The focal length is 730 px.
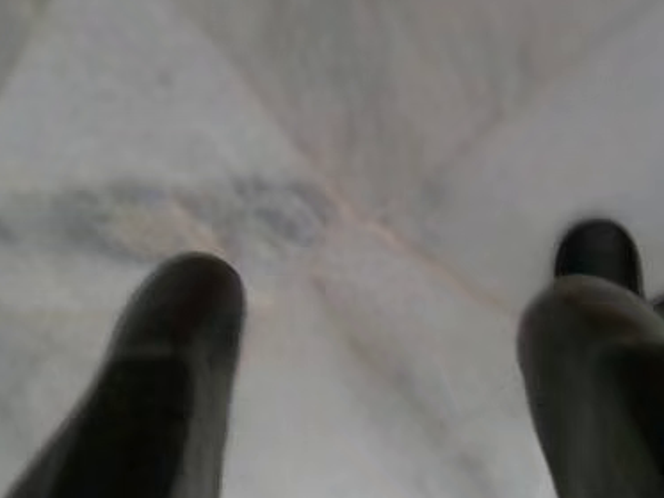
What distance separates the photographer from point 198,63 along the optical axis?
64.7 centimetres

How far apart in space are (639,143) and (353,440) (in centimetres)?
35.4

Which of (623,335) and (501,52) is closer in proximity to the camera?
(623,335)

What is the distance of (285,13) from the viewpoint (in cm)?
63.4

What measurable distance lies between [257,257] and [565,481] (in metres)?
0.569

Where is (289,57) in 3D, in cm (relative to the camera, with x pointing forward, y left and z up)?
(63.6, 3.8, 16.5)

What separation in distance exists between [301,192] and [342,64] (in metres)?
0.115

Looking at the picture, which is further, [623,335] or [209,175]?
[209,175]

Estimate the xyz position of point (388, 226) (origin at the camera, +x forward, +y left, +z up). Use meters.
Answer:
(0.631, -0.048, 0.019)

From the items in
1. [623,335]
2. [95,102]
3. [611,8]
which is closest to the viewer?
[623,335]

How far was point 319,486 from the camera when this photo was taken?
2.141 feet

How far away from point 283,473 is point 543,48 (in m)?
0.435

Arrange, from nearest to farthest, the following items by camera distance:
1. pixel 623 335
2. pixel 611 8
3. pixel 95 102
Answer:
pixel 623 335 < pixel 611 8 < pixel 95 102

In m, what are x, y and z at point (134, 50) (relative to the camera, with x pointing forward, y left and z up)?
(0.654, 0.178, 0.177)

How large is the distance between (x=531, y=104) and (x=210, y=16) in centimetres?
28.7

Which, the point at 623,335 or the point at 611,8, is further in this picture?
the point at 611,8

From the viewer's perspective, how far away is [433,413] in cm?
63.6

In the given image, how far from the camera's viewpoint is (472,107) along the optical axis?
2.027ft

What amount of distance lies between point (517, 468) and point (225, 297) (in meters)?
0.590

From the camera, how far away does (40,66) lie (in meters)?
0.666

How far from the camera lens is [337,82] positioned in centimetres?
63.1

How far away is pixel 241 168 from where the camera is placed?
647 millimetres

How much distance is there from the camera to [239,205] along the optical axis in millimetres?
649
